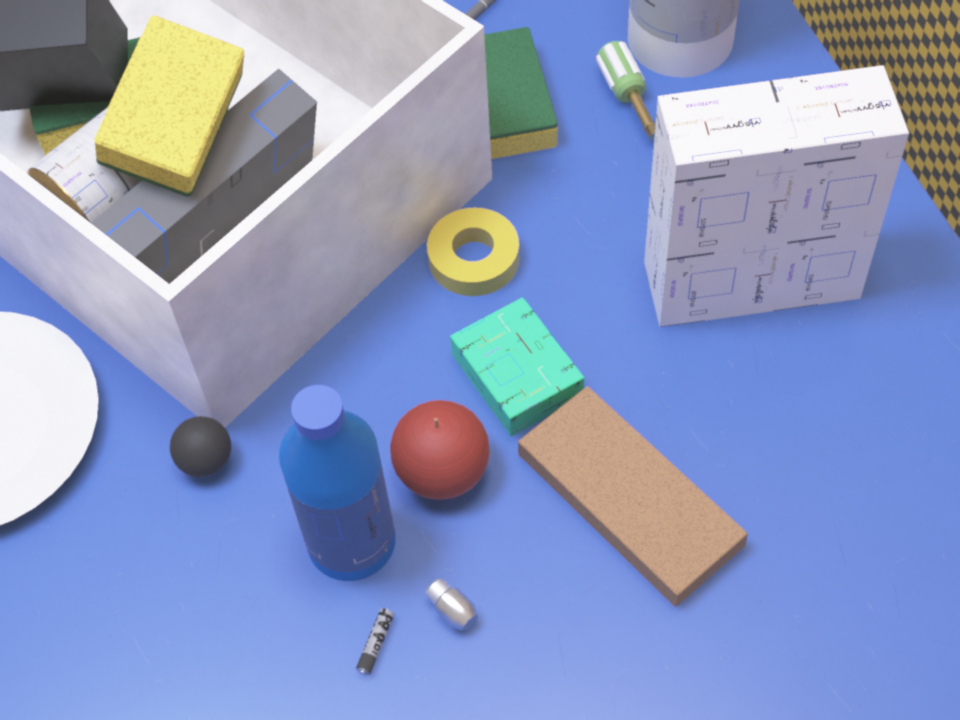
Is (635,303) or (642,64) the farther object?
(642,64)

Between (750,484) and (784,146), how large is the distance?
0.24m

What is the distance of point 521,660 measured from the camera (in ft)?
3.35

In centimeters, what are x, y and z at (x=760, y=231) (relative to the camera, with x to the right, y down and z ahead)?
(19.2, -8.8, 106.6)

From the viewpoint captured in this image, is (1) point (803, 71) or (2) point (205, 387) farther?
(1) point (803, 71)

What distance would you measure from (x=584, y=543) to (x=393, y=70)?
15.76 inches

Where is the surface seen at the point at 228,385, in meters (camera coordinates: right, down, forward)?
(-0.176, 0.018, 1.093)

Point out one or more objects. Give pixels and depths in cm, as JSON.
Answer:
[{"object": "box", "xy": [770, 193], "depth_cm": 103.1}, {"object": "sponge", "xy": [517, 95], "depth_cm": 123.7}]

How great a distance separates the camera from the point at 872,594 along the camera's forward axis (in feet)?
3.39

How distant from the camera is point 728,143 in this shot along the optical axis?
1.00 m

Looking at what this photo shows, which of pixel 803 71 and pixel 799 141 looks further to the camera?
pixel 803 71

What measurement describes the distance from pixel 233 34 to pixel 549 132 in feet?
0.97

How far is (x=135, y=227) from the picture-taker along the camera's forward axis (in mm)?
1098

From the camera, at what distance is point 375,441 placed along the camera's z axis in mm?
964

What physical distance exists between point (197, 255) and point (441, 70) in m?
0.25

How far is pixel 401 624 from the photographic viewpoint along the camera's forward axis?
1.04 metres

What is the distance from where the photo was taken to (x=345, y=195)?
1071 mm

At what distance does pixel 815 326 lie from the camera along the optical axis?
114.7cm
